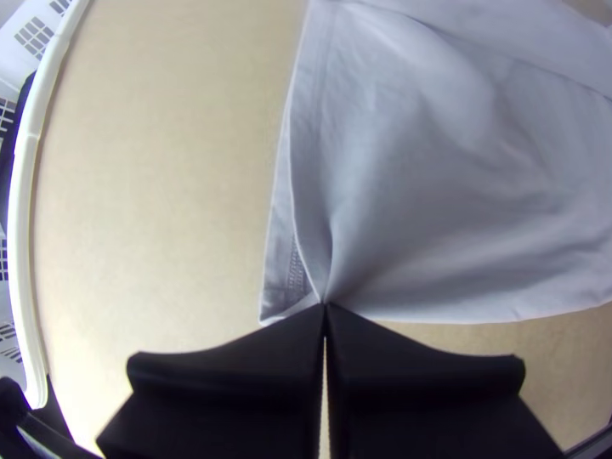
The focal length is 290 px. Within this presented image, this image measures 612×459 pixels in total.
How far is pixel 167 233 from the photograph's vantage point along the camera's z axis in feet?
0.519

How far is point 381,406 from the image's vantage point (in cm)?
3.8

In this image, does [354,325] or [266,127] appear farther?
[266,127]

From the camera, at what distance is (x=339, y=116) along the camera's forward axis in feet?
0.537

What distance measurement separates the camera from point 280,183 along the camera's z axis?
0.161m

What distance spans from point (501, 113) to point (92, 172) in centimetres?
28.9

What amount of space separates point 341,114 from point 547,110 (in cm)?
17.8

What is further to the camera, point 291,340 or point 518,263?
point 518,263

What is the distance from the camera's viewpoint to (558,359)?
6.09 inches

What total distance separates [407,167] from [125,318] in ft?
0.643

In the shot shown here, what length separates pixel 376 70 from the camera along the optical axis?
0.544ft

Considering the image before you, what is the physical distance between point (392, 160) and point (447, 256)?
0.212 ft

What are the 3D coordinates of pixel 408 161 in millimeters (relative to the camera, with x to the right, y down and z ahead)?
(59, -40, 160)

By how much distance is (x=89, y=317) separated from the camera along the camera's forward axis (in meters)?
0.153

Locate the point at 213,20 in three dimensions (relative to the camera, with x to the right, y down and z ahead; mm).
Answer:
(-71, -155, 170)

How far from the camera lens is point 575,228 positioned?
15.7 cm

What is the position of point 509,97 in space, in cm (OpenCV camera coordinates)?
(15.1, -10.1, 16.4)

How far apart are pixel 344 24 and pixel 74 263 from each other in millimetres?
251

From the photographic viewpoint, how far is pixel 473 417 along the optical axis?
0.108 ft

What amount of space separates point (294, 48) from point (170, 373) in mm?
193

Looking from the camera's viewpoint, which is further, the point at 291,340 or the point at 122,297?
the point at 122,297
